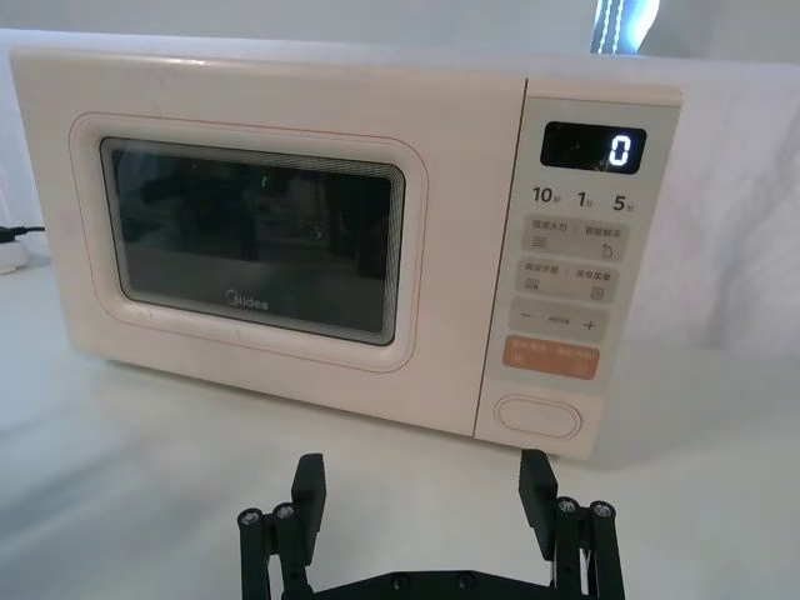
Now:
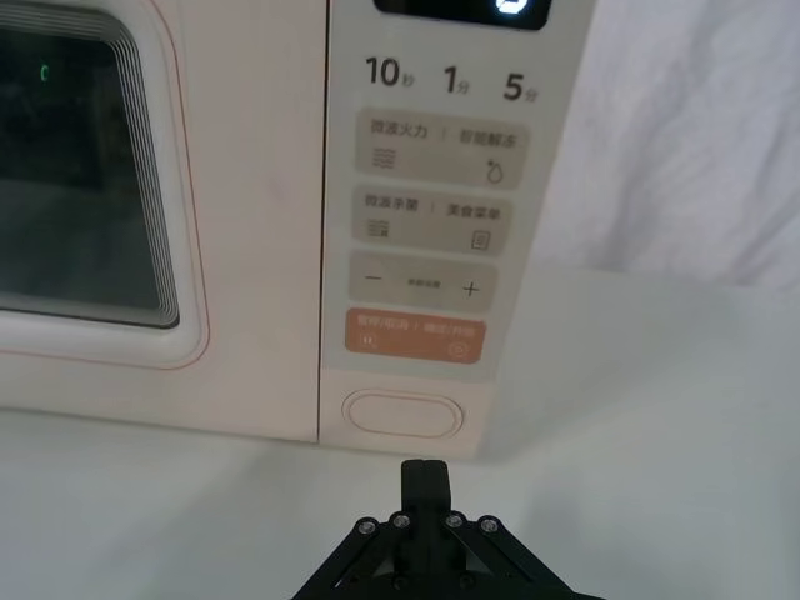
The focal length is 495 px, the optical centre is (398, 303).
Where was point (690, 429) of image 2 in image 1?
[778, 471]
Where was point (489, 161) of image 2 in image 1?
[604, 245]
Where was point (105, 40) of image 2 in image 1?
[388, 178]
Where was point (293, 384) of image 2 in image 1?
[462, 389]
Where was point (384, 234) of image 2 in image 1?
[535, 287]
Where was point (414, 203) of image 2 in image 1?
[556, 268]
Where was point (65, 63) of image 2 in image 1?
[367, 189]
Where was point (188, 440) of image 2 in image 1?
[379, 430]
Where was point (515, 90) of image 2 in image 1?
[620, 205]
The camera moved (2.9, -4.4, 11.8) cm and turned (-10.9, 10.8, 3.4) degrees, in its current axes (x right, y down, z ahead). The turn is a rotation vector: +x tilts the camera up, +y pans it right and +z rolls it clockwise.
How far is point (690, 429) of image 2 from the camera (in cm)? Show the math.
In image 1: (778, 471)
Lens distortion: small
Corrected for the turn = (778, 471) rotated by (10.9, -10.8, -3.4) degrees = (642, 342)
Disparity in y = 342 - 429 = -87 px
Pixels from centre = 342 - 303 = 39 px
Depth = (focal length * move down - pixels from centre * move ahead) / disparity = (495 * (-4.4) - 39 * 11.8) / (-87) = (-2178 - 460.2) / (-87) = -2638.2 / (-87) = 30.3 cm
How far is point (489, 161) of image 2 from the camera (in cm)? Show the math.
In image 1: (604, 245)
Lens distortion: small
Corrected for the turn = (604, 245) rotated by (10.9, -10.8, -3.4) degrees = (501, 143)
Disparity in y = 143 - 161 = -18 px
Pixels from centre = 143 - 303 = -160 px
Depth = (focal length * move down - pixels from centre * move ahead) / disparity = (495 * (-4.4) - (-160) * 11.8) / (-18) = (-2178 - (-1888)) / (-18) = -290 / (-18) = 16.1 cm
